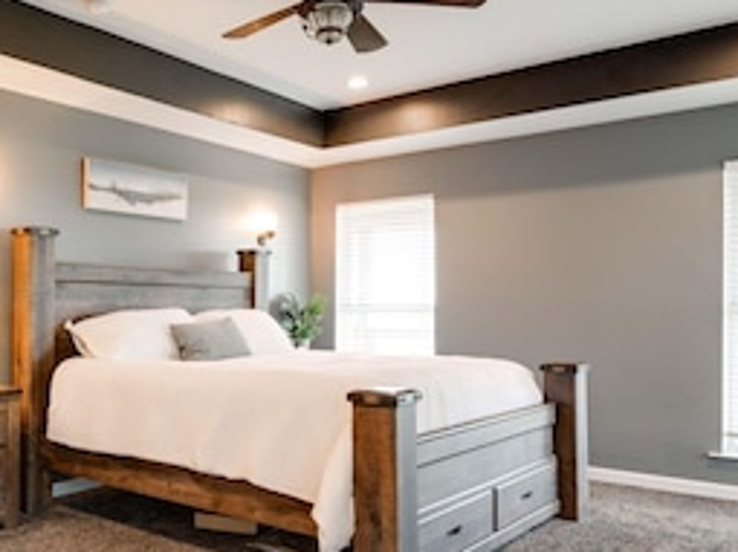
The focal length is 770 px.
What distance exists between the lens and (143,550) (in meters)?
3.33

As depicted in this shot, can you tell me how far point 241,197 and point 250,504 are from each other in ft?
10.6

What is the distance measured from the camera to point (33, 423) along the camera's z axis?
150 inches

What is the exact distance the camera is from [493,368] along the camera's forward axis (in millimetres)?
3904

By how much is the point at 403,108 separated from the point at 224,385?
123 inches

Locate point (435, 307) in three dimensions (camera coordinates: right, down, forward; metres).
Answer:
(0.44, 0.26, 6.10)

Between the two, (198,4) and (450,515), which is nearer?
(450,515)

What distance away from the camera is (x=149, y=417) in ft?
11.1

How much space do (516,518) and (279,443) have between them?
4.51ft

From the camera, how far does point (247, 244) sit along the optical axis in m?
5.91

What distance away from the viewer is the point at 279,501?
9.74 feet

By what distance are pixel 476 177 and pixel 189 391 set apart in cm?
331

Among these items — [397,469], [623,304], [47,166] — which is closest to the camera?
[397,469]

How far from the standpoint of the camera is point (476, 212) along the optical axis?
236 inches

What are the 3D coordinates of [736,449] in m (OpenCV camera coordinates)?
(2.07, 1.05, 5.12)

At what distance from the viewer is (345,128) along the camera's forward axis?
6.01 metres

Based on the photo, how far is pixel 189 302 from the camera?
5048 mm

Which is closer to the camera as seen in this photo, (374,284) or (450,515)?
(450,515)

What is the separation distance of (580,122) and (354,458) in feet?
11.6

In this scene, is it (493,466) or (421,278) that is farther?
(421,278)

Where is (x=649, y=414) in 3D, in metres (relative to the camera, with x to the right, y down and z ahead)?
(1.68, 0.90, 5.34)

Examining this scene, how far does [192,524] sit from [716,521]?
9.02 feet

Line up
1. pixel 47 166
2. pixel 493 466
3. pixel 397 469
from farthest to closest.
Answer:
pixel 47 166, pixel 493 466, pixel 397 469
